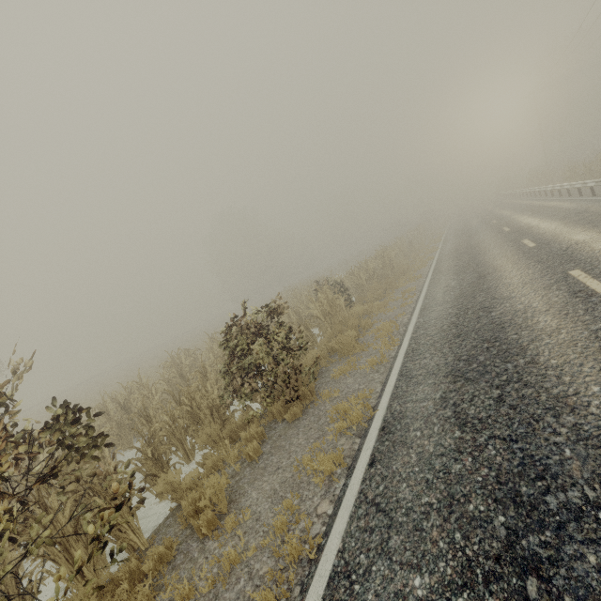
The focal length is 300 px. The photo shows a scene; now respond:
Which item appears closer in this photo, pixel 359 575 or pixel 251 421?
pixel 359 575

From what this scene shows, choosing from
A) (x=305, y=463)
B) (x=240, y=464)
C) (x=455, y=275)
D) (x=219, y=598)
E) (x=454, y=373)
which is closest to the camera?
(x=219, y=598)

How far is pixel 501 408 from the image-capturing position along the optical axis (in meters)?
3.68

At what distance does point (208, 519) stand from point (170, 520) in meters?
1.23

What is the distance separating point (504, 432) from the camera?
333cm

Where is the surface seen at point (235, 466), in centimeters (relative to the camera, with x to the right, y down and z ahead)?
(-121, 307, 557)

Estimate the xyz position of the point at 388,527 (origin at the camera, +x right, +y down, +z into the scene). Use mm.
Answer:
(851, 2199, 2914)

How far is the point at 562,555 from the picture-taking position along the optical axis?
6.87 feet

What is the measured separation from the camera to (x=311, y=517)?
3662mm

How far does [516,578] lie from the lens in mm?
2092

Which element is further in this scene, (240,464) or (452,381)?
(240,464)

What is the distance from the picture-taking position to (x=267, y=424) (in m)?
6.64

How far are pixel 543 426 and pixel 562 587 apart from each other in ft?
5.19

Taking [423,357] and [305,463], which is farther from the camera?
[423,357]

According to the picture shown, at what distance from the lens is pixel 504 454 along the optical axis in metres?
3.06

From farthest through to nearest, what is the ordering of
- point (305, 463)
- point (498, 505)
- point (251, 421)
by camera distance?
point (251, 421) > point (305, 463) > point (498, 505)

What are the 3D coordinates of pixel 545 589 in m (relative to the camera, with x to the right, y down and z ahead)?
(1.61, 1.90, 1.97)

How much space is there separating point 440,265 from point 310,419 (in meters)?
11.6

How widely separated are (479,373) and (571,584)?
2.94 metres

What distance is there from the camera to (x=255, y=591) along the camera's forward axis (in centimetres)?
309
